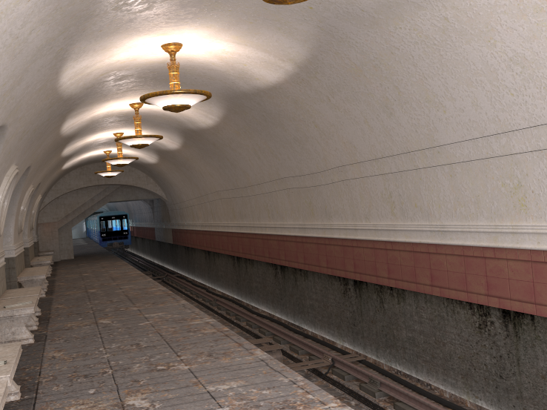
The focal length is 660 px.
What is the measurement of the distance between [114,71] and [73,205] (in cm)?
1904

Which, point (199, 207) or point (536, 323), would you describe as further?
point (199, 207)

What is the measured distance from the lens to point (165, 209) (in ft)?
100

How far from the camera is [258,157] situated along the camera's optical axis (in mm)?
14154

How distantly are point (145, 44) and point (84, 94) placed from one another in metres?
2.41

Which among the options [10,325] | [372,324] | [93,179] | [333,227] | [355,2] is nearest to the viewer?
[355,2]

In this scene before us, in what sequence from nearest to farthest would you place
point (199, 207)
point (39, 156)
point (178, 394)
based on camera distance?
point (178, 394) < point (39, 156) < point (199, 207)

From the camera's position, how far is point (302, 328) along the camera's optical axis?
45.0ft

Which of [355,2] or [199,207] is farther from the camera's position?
[199,207]

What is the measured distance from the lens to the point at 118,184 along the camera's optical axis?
2837cm

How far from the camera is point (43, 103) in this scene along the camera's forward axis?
9091 millimetres

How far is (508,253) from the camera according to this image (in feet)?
23.1

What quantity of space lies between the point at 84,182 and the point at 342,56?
2112cm

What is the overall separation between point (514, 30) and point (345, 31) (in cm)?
227

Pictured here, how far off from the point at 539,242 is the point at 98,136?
14056 millimetres

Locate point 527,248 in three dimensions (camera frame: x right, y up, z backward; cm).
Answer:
(259, -44, -669)

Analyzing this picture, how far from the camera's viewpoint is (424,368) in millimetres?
9181

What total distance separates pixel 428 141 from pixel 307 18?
207 cm

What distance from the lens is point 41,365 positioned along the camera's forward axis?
25.5 feet

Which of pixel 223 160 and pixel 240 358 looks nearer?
pixel 240 358

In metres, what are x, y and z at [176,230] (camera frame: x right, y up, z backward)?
(-4.10, -1.06, -27.96)

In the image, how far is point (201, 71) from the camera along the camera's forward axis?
1082 centimetres

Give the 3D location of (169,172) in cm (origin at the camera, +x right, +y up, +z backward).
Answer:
(-376, 118, -2378)
